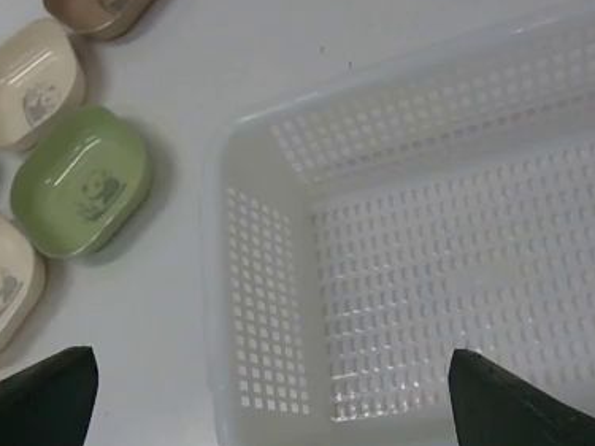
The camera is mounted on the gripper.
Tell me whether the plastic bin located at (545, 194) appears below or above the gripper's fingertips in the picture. Above.
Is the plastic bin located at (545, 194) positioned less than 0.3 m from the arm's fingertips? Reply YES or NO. NO.
